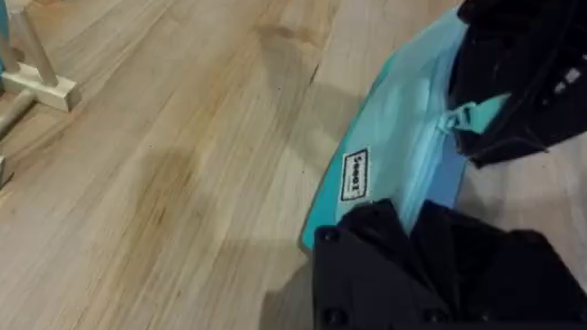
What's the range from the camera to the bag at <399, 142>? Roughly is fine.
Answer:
approximately 22 centimeters
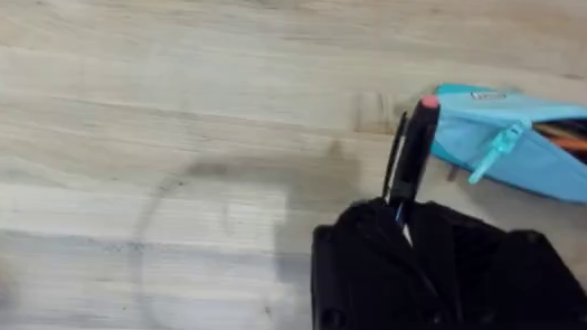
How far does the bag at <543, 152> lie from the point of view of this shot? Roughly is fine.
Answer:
approximately 37 centimeters
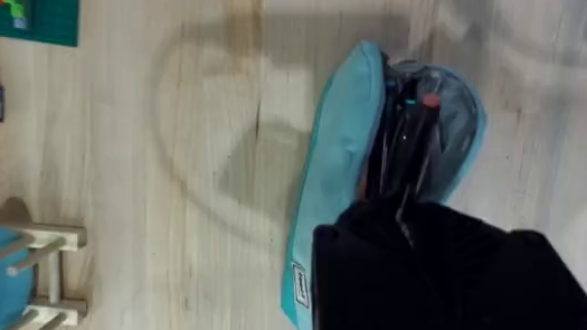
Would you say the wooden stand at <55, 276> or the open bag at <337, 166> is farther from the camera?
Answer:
the wooden stand
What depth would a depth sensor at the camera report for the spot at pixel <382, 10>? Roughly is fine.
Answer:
approximately 32 centimeters
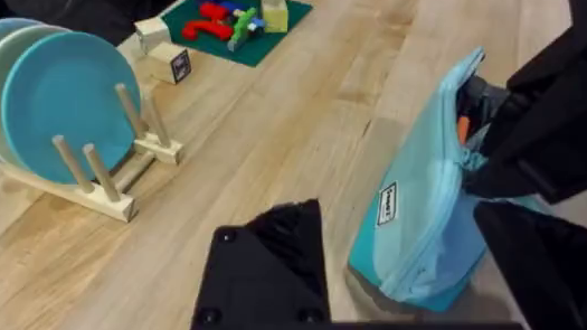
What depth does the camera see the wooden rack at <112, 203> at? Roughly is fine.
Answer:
approximately 32 centimeters
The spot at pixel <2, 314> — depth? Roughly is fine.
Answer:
approximately 28 centimeters
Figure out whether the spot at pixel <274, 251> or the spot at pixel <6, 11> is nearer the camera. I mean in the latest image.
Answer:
the spot at pixel <274, 251>
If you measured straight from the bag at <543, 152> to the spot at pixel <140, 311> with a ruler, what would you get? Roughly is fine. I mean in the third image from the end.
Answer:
approximately 42 centimeters
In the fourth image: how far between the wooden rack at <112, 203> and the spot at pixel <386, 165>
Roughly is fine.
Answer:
approximately 23 centimeters
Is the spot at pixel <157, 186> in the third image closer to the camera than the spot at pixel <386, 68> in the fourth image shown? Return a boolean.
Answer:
true
